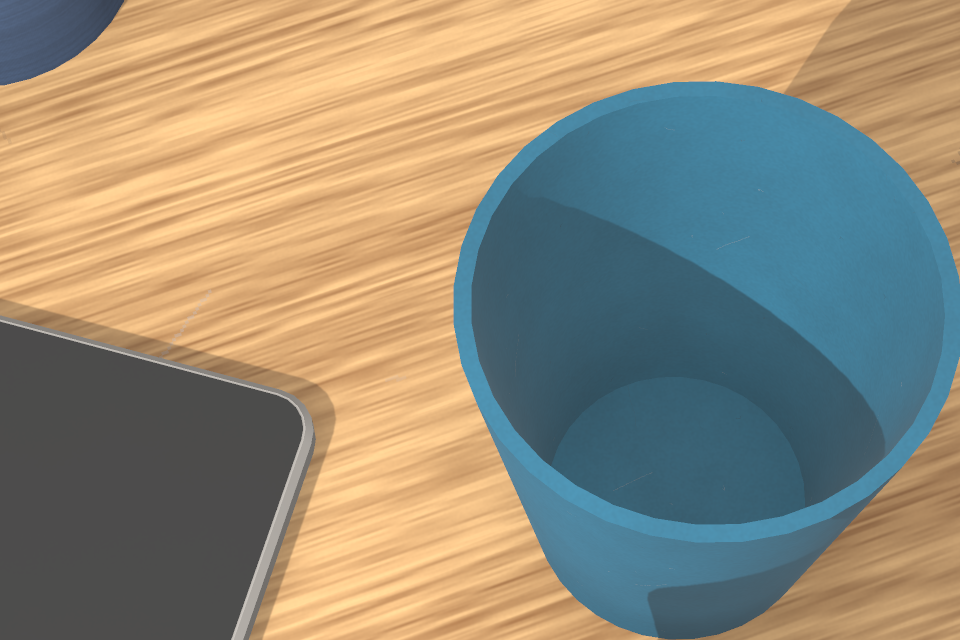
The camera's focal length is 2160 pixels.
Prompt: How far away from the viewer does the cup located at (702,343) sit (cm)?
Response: 44.6

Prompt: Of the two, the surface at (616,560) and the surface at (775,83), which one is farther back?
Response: surface at (775,83)

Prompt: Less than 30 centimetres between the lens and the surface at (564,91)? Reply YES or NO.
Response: NO.

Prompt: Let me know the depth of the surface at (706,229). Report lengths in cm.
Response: 41.1

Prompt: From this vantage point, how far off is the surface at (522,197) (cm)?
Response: 37.7

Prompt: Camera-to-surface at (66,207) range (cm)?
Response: 48.5

